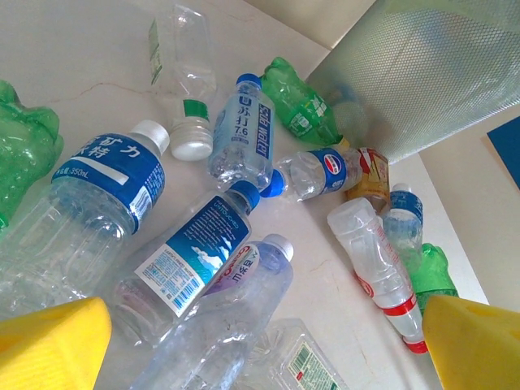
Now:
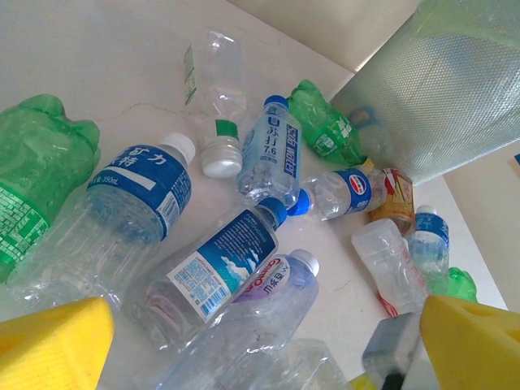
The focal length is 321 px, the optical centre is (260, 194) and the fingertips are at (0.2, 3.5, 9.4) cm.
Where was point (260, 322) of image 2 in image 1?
[230, 312]
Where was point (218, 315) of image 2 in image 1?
[192, 308]
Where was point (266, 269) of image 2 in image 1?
[236, 258]
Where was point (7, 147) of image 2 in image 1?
out of view
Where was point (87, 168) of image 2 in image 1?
[47, 159]
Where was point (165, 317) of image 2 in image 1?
[136, 314]
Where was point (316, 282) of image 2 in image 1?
[290, 266]
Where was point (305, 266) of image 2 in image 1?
[278, 250]
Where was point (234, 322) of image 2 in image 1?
[205, 314]
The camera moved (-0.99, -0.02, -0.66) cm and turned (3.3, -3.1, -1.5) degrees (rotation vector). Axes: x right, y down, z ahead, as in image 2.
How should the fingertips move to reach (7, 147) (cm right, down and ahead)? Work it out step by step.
Same point in image 1: out of view, so can't triangulate
Depth ≈ 17.9 cm
Right of the camera ≈ -14.3 cm
Down from the camera ≈ -2.6 cm
Offset = (right, down, depth) − fingertips = (-14.3, -2.6, 17.9) − (0.2, 3.5, 9.4) = (-14.5, -6.1, 8.5) cm
Between the fingers? no
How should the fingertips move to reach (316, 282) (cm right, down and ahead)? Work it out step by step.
Same point in image 1: (290, 266)
Lens distortion: small
Corrected for the turn = (290, 266) rotated by (-3.3, 3.1, 1.5) degrees = (306, 287)
Parallax in x = 306 − 316 = -10 px
Pixels from centre = 306 − 260 = 46 px
Depth = (focal length × move right − pixels from centre × move ahead) ÷ parallax = (321 × (-0.99) − 46 × (-0.66)) ÷ (-10) = (-317.79 − (-30.36)) ÷ (-10) = -287.43 ÷ (-10) = 28.7 cm
Right of the camera = (x − centre x) × depth ÷ focal length = (316 − 260) × 28.7 ÷ 321 = 5.0 cm
Down from the camera = (y − centre y) × depth ÷ focal length = (282 − 194) × 28.7 ÷ 321 = 7.9 cm
Offset = (right, down, depth) − fingertips = (5.0, 7.9, 28.7) − (0.2, 3.5, 9.4) = (4.8, 4.4, 19.3) cm
Between the fingers? no
